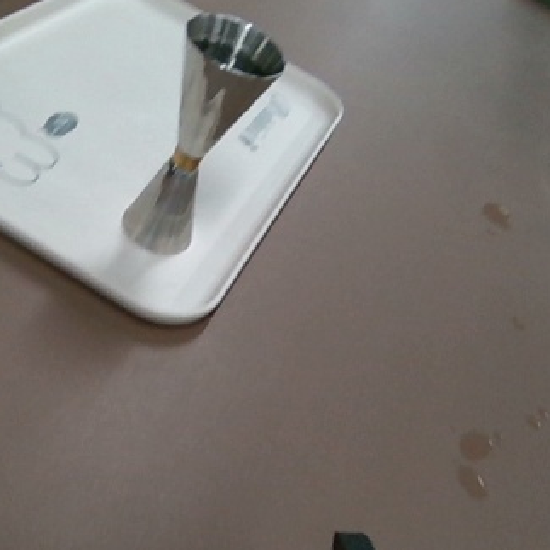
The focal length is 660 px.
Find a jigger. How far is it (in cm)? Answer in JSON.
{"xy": [203, 137], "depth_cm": 30.9}
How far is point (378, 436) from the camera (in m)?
0.34
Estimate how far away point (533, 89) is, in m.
0.72
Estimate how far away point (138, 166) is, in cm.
40.2
